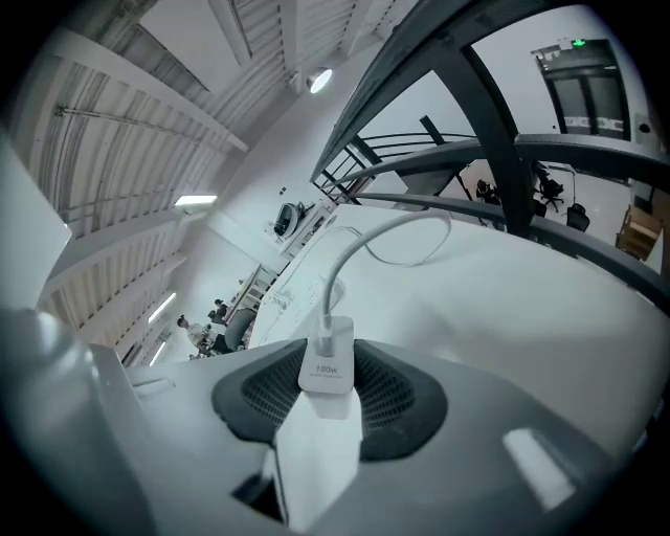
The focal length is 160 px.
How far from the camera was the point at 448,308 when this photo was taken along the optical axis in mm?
119

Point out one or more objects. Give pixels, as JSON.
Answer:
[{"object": "small white block-shaped charger", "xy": [326, 372]}, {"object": "thin white cable", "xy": [340, 262]}]

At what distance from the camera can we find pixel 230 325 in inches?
49.29

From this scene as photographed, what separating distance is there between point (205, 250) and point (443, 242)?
4977mm

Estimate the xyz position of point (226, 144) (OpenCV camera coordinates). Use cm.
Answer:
(-222.0, -250.1, 246.5)

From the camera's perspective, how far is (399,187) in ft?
8.359

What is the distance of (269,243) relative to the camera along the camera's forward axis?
3.876 meters

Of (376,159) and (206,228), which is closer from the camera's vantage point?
(376,159)

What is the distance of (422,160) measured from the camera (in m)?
0.329

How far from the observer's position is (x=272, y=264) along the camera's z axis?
159.96 inches

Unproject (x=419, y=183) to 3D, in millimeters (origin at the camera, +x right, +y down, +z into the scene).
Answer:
(1875, -1750, 2963)

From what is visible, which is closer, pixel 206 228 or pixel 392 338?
pixel 392 338

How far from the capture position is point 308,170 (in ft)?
11.070

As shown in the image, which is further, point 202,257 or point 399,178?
point 202,257

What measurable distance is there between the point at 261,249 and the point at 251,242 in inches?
11.90

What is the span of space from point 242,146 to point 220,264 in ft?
9.945

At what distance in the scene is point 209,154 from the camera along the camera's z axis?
2.207 metres

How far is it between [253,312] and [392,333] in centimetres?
148.0
